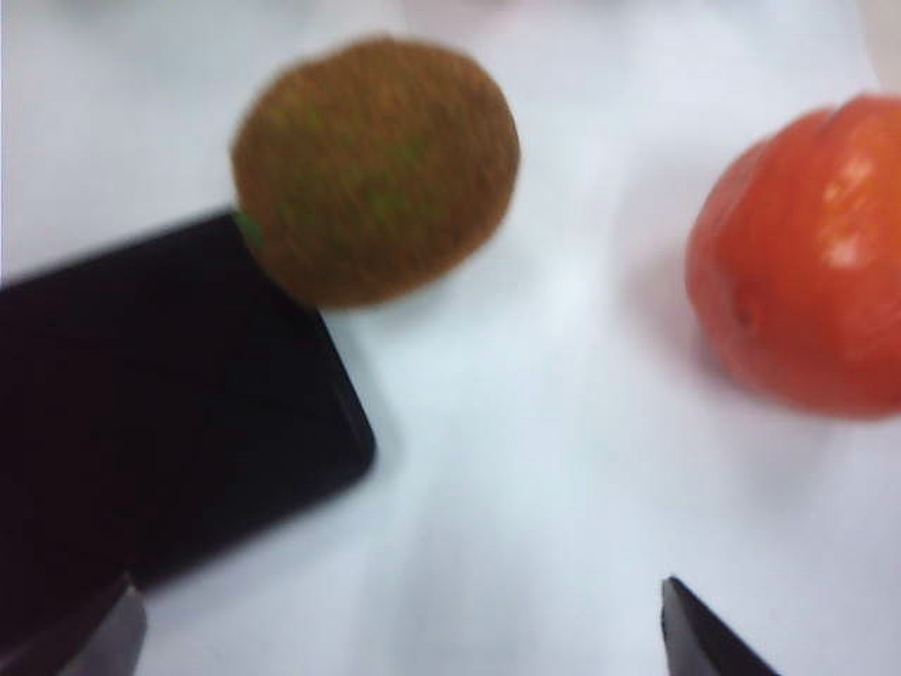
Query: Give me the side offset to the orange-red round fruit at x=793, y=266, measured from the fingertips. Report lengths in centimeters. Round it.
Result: 8 centimeters right.
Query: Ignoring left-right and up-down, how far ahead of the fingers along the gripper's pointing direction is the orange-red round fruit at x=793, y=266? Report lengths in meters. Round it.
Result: Approximately 0.06 meters.
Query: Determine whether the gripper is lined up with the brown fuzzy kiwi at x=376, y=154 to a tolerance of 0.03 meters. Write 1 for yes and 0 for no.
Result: 0
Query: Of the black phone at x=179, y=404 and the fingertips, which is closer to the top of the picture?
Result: The black phone at x=179, y=404.
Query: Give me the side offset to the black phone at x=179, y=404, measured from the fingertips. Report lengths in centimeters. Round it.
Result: 6 centimeters left.
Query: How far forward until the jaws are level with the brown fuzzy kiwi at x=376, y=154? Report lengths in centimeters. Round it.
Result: Approximately 7 centimeters.
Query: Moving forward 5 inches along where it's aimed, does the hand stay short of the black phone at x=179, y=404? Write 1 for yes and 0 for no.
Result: 0
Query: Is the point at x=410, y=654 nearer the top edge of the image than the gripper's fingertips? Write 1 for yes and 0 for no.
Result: 0.
